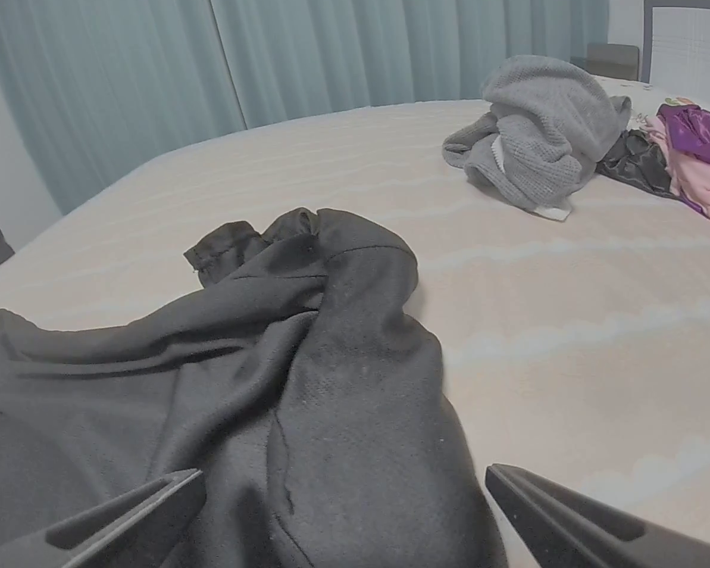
| depth of the point at 224,85 | 124.0 cm |
| excess range of the point at 596,311 relative to the point at 567,358 | 2.0 cm |
| camera-to-point at 171,297 distance | 21.1 cm |
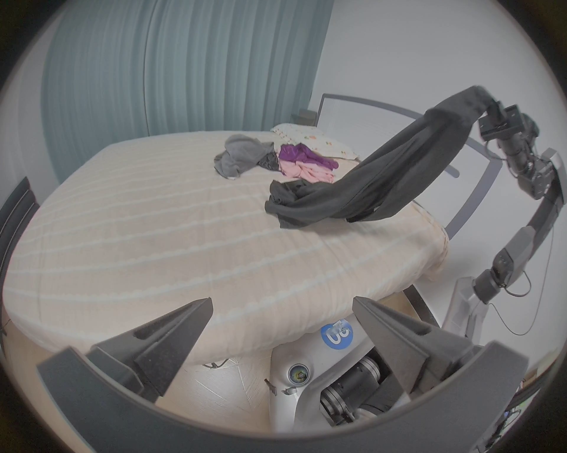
| depth of the point at 166,156 | 60.8 cm |
| excess range of the point at 308,91 relative to the point at 177,208 | 97.9 cm |
| camera-to-point at 244,321 distance | 21.6 cm |
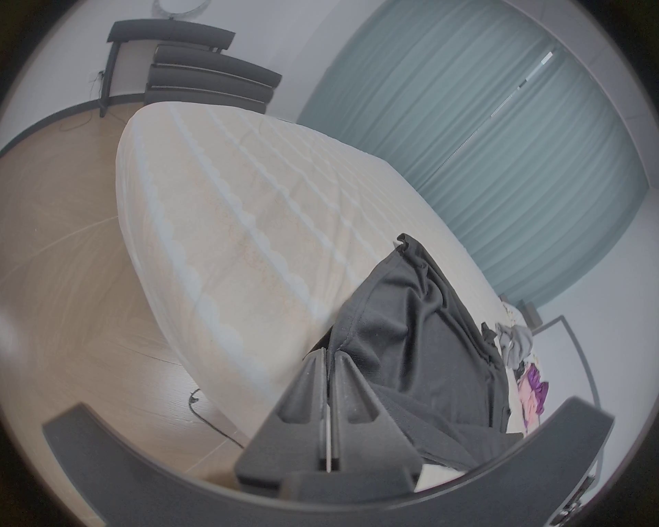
| depth of the point at 481,339 | 29.1 cm |
| excess range of the point at 339,206 relative to the point at 283,290 | 14.2 cm |
| camera-to-point at 463,149 distance | 108.5 cm |
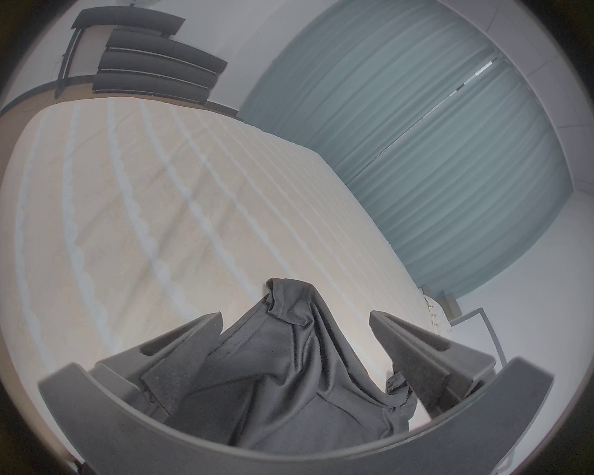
| depth of the point at 222,259 | 18.5 cm |
| excess range of the point at 291,146 relative to the point at 184,226 | 57.6 cm |
| camera-to-point at 293,382 distance | 14.0 cm |
